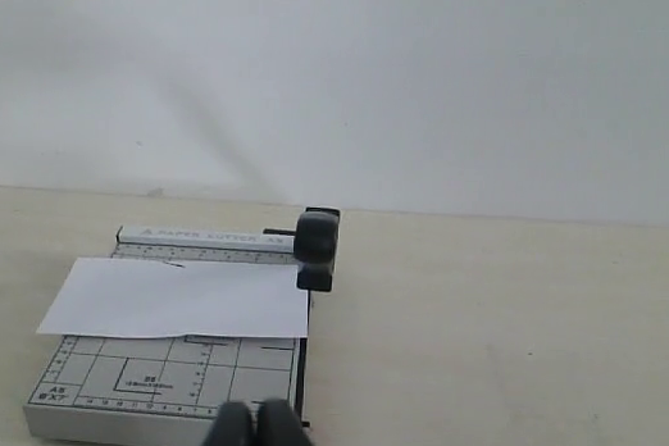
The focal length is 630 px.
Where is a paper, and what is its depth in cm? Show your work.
Pixel: (112, 297)
Edges: (55, 298), (308, 298)
Size in the image = 308 - 55 = 253 px
Actual size: about 20.2 cm
Distance from the camera = focal length * actual size / size in the image = 630 * 20.2 / 253 = 50.3 cm
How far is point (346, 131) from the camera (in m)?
0.647
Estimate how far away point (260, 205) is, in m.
0.710
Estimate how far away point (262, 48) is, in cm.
61.0
